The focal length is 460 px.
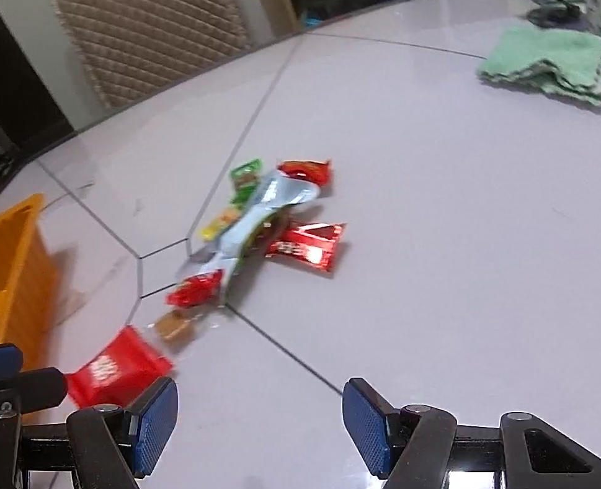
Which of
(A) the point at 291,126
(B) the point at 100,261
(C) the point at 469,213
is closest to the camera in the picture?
(C) the point at 469,213

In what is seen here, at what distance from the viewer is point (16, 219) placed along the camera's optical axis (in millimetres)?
367

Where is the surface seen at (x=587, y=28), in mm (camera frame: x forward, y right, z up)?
(437, 349, 263)

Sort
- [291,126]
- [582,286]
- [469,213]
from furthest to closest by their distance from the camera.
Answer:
[291,126]
[469,213]
[582,286]

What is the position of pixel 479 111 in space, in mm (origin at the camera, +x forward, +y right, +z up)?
(376, 159, 118)

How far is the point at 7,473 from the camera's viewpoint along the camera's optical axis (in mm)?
57

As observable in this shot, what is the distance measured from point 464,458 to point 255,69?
0.561 metres

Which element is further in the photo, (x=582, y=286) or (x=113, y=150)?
(x=113, y=150)

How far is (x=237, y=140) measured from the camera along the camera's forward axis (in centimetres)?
45.1

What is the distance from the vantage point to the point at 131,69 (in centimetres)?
111.5

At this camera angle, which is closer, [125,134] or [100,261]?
[100,261]

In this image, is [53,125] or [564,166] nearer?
[564,166]

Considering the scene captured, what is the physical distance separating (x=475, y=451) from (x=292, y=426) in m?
0.167

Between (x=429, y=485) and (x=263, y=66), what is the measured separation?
1.876ft

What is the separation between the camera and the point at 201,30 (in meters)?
1.096

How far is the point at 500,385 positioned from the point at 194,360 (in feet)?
0.608

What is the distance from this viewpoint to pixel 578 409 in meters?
0.193

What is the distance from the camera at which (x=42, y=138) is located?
276.9cm

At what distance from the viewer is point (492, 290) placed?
0.257 metres

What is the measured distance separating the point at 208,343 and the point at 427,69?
1.156ft

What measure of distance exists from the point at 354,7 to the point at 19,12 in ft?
3.381

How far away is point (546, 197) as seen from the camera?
291mm

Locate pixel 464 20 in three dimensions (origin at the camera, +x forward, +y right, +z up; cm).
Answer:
(51.7, 21.2, 28.6)
